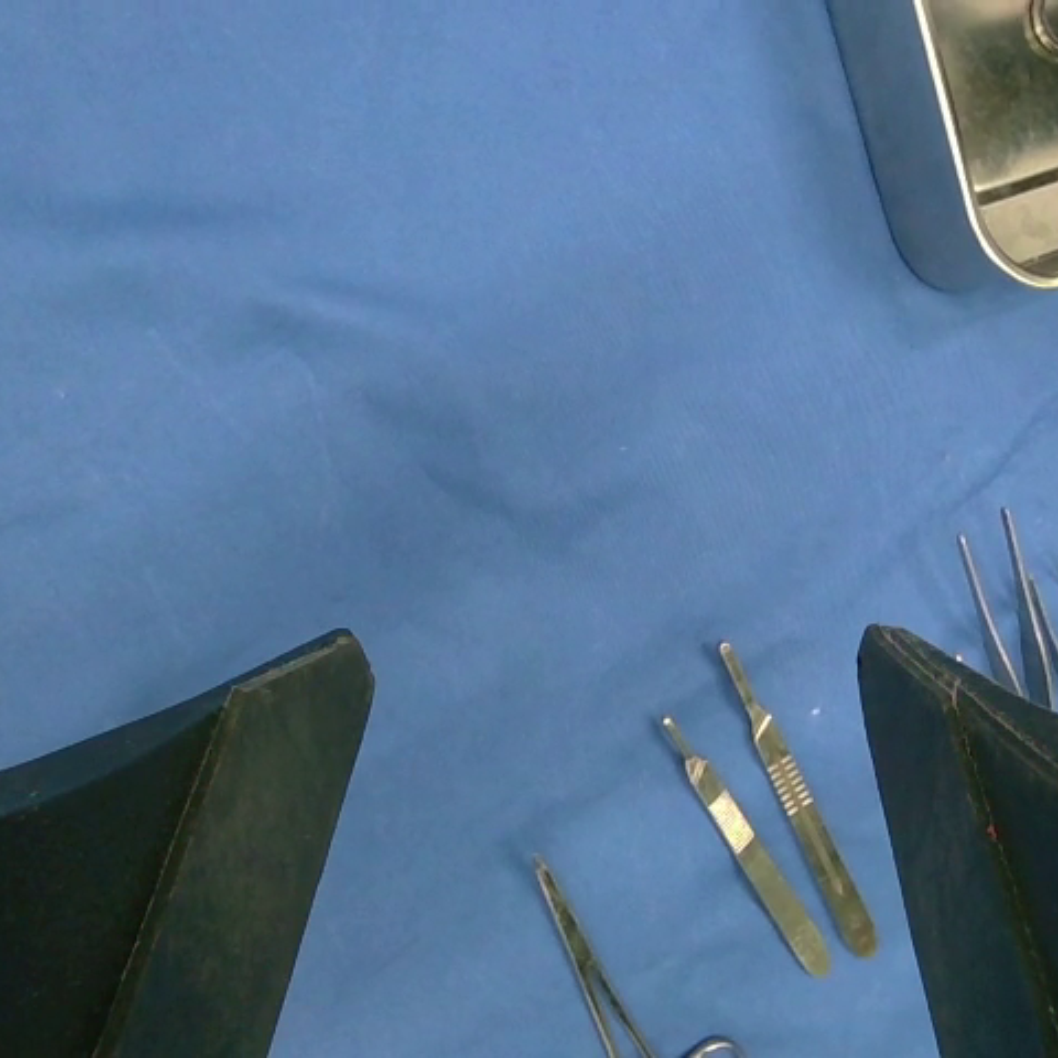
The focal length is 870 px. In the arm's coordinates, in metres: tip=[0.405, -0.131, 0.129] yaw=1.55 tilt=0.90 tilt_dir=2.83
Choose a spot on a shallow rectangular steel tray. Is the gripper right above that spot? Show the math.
Shallow rectangular steel tray: pixel (1054, 142)
Going straight down, the gripper lands at: (503, 597)
Offset right in the picture ~ 0.196 m
Offset up in the picture ~ 0.154 m
Picture right, in the arm's axes = (cos(yaw), sin(yaw)) = (cos(1.55), sin(1.55)) = (0.021, 1.000)
Picture up, in the arm's axes = (-sin(yaw), cos(yaw)) = (-1.000, 0.021)
Move = offset right * picture right + offset up * picture up = 0.196 * (0.021, 1.000) + 0.154 * (-1.000, 0.021) = (-0.150, 0.199) m
New position = tip + move = (0.405, -0.131) + (-0.150, 0.199) = (0.255, 0.068) m
Length of the move = sqrt((-0.150)**2 + 0.199**2) = 0.249 m
Lined up (within 0.02 m)? 0.249 >= 0.02, so no
